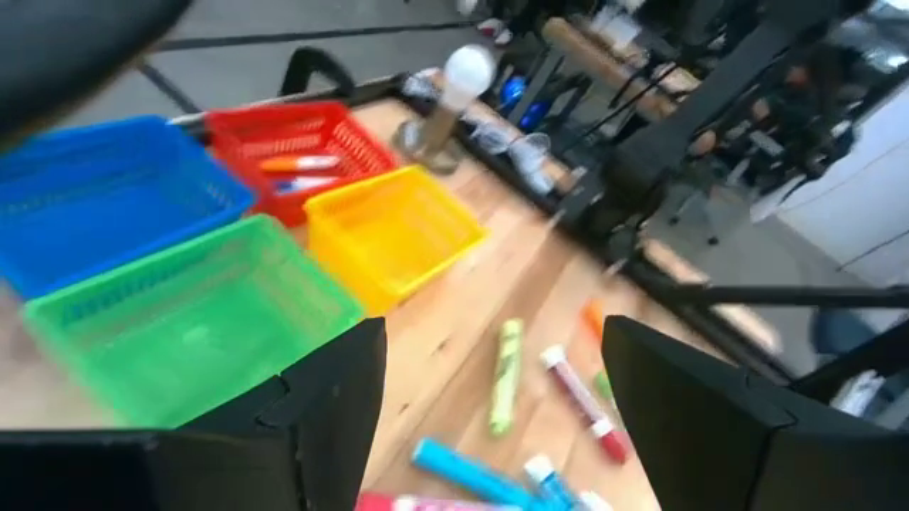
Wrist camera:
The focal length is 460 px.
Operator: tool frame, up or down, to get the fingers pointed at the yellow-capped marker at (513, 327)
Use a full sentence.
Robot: In the tool frame, pointing straight at the yellow-capped marker at (513, 327) requires the gripper to move down.
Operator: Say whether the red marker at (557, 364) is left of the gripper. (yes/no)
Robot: No.
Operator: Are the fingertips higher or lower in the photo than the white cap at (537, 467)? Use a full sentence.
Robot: In the photo, the fingertips appear higher than the white cap at (537, 467).
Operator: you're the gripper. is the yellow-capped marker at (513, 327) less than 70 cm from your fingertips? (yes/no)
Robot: Yes.
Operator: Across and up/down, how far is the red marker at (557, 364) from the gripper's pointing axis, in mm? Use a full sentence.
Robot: In the end effector's frame, pointing the fingers straight at the red marker at (557, 364) calls for a shift of 87 mm to the right and 195 mm down.
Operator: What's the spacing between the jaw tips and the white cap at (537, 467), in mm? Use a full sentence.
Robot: Measured from the fingertips, the white cap at (537, 467) is 294 mm away.
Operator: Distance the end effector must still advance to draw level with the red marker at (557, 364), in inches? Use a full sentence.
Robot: Depth-wise, along the approach, the red marker at (557, 364) lies in front of the fingers by 12 in.
